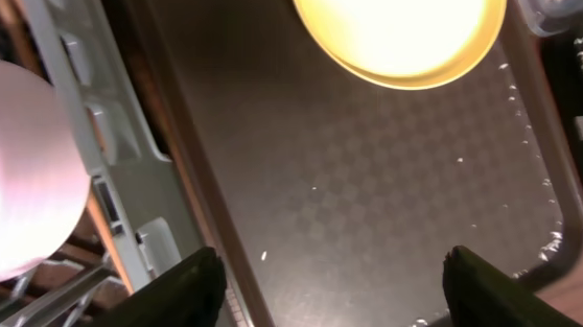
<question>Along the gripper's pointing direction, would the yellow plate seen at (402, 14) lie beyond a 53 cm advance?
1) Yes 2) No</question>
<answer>2) No</answer>
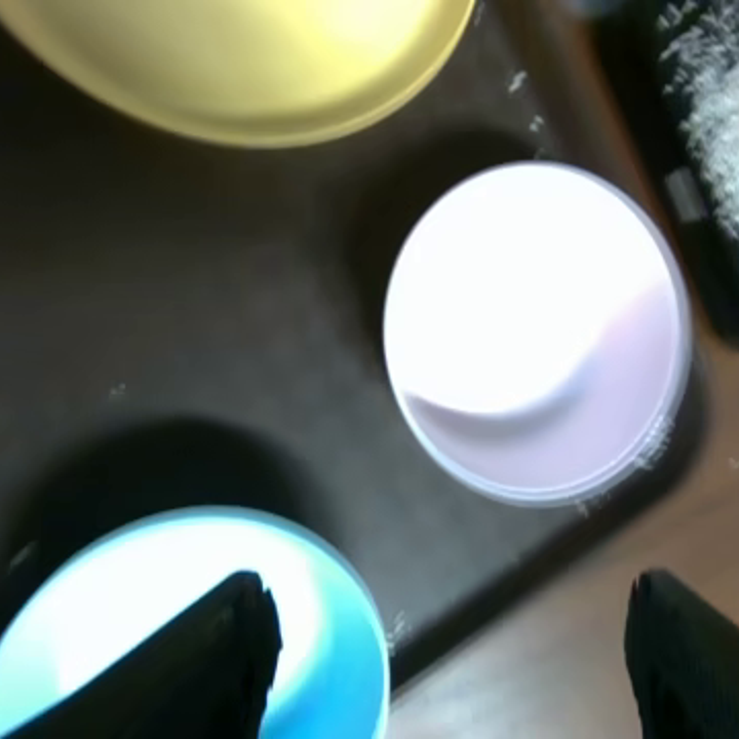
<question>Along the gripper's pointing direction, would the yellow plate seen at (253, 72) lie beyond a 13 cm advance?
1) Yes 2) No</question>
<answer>1) Yes</answer>
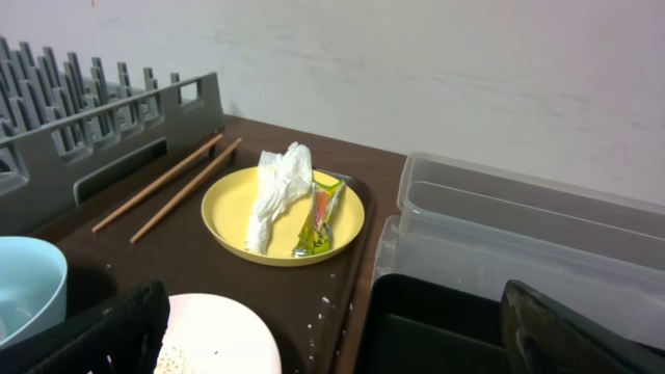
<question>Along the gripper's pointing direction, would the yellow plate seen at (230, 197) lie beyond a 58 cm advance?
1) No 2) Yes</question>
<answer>1) No</answer>
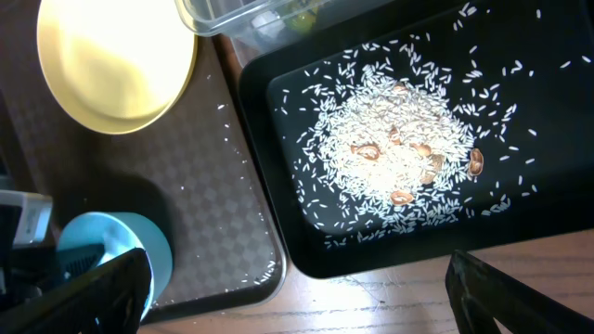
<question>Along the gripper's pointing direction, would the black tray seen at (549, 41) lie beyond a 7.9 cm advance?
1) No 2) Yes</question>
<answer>2) Yes</answer>
